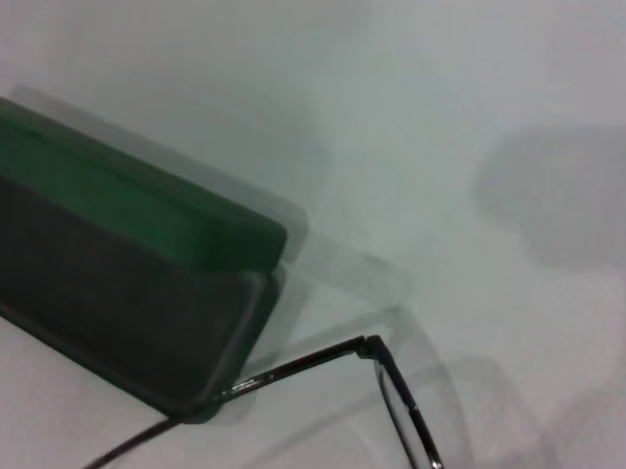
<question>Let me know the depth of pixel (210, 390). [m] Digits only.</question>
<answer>0.252</answer>
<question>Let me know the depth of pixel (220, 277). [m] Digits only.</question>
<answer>0.262</answer>
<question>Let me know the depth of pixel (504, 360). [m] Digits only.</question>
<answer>0.231</answer>
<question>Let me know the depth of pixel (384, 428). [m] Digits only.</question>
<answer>0.236</answer>
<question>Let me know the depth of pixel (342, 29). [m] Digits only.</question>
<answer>0.285</answer>
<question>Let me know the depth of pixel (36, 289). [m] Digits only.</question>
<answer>0.281</answer>
